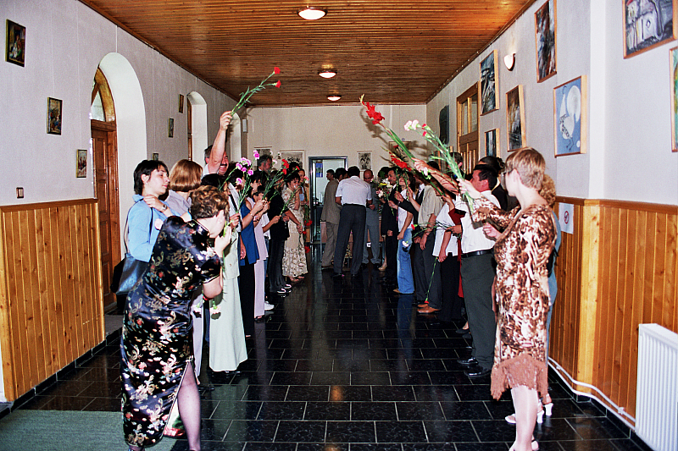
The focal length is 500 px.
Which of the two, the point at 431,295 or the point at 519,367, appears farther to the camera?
the point at 431,295

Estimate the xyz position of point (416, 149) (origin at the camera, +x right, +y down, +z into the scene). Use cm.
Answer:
(190, -187, 1230)

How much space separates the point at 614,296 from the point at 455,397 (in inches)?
51.1

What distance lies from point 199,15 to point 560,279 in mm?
4439

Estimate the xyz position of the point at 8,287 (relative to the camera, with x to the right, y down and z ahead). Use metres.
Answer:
(-2.29, 0.43, 3.47)

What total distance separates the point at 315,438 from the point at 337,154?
35.0ft

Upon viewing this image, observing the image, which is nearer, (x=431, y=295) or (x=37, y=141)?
(x=37, y=141)

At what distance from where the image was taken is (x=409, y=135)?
12664 millimetres

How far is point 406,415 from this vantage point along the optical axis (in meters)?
3.40

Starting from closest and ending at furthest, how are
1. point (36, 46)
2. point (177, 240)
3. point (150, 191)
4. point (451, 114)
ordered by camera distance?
point (177, 240) < point (150, 191) < point (36, 46) < point (451, 114)

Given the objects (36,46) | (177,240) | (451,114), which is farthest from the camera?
(451,114)

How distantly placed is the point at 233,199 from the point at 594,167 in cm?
287

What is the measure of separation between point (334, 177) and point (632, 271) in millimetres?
7210

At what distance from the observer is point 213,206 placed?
8.65 ft

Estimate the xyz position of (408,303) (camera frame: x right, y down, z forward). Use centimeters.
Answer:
(91, 102, 656)

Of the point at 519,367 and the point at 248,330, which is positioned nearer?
the point at 519,367

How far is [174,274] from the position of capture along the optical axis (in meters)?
2.42

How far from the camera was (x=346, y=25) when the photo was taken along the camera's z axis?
19.2 ft

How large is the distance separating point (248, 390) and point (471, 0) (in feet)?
13.9

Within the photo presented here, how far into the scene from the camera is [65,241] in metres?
4.26

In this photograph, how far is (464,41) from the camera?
6.65 m

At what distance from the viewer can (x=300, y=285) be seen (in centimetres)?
789

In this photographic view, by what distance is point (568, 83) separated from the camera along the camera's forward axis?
3.84 meters
